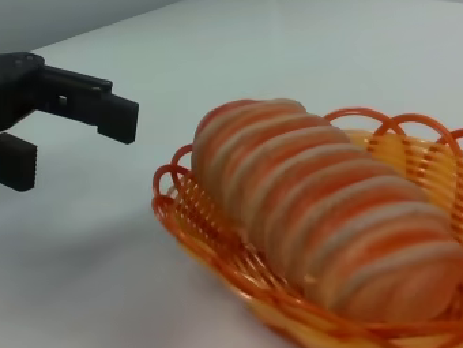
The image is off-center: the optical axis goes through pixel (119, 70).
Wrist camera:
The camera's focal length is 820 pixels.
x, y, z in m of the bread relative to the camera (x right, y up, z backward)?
(0.090, -0.064, -0.321)

